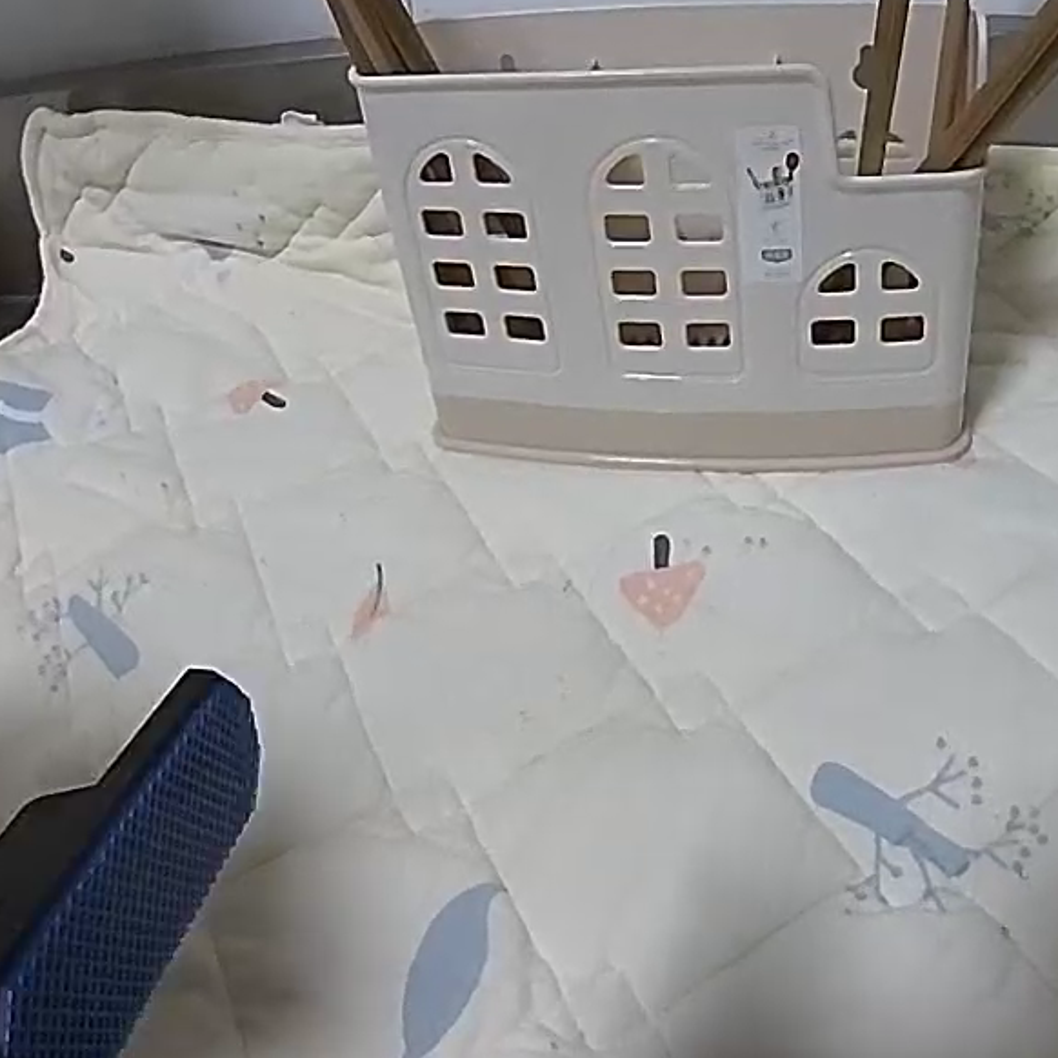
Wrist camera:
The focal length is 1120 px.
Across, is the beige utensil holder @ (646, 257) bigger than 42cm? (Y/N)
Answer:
N
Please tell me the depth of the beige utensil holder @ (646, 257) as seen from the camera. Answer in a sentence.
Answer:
From the lens, the beige utensil holder @ (646, 257) is about 34.0cm away.
